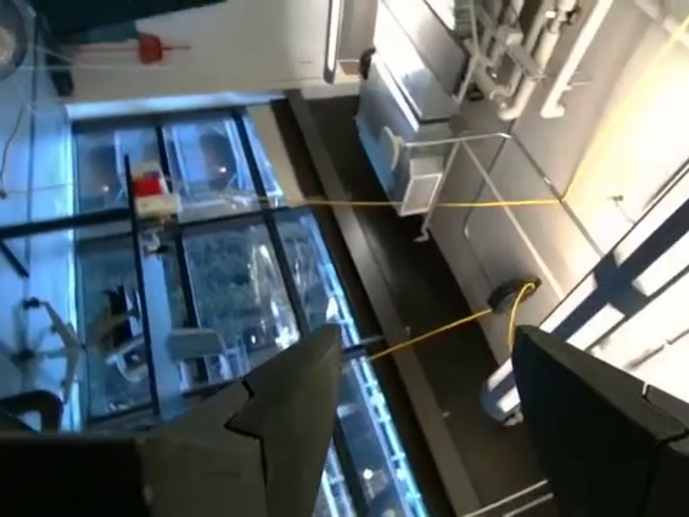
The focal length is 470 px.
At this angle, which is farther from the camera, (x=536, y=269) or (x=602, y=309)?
(x=536, y=269)

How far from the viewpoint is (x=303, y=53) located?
4.853 m

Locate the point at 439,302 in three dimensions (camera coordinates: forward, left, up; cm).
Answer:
(389.6, -81.7, -37.2)

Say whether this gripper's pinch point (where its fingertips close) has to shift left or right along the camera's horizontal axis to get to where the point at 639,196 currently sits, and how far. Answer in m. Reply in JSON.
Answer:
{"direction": "right", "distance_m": 1.480}

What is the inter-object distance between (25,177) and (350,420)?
9.333ft

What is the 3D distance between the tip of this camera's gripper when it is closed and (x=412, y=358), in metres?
3.671

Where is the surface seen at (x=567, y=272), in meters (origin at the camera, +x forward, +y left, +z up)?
(2.765, -1.384, -0.084)

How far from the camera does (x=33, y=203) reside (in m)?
3.365

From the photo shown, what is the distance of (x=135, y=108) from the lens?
4.881 meters

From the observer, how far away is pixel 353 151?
4744 millimetres

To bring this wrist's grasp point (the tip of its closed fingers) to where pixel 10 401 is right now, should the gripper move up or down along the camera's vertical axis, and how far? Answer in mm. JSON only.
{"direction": "down", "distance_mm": 165}

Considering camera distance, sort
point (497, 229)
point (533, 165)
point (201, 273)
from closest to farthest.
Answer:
point (533, 165), point (497, 229), point (201, 273)

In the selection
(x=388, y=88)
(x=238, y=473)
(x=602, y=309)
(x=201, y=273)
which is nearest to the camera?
(x=238, y=473)

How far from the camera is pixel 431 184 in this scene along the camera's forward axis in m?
3.783

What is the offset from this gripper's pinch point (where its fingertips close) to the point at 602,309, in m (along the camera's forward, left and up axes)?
(1.481, -0.907, -0.163)

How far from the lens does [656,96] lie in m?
2.068

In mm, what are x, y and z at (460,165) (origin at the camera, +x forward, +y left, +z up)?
(3671, -933, 742)

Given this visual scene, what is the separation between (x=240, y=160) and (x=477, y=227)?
2533 millimetres

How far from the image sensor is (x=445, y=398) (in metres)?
3.499

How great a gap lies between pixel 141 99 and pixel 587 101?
4.229m

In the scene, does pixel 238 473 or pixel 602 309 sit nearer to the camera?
pixel 238 473

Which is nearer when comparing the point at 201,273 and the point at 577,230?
the point at 577,230

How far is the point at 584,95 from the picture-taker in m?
2.456

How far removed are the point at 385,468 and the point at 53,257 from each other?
9.382ft

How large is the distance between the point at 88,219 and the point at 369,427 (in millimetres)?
2362

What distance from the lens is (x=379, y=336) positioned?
376.8 centimetres

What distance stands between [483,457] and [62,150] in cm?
435.0
